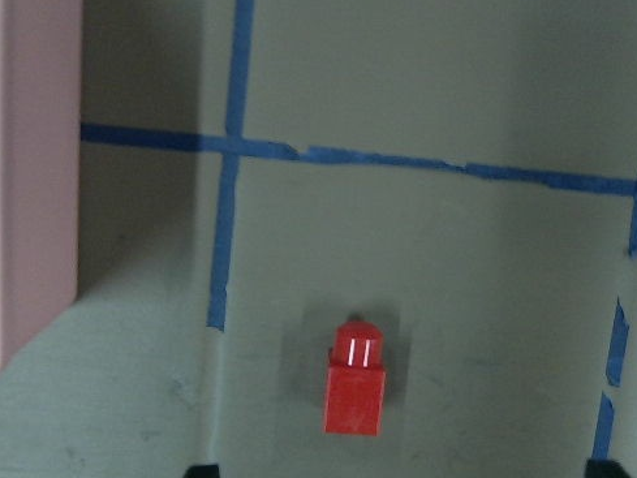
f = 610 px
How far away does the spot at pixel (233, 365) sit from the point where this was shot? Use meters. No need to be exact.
0.35 meters.
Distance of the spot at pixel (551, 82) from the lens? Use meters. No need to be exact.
0.33 meters.
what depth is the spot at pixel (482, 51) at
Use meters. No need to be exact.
0.33 meters.
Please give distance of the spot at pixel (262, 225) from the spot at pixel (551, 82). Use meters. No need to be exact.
0.18 meters.
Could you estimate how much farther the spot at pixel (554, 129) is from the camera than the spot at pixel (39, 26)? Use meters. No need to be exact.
0.07 meters.
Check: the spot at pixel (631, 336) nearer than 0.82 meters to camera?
Yep.
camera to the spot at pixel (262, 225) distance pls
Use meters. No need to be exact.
0.34 meters.
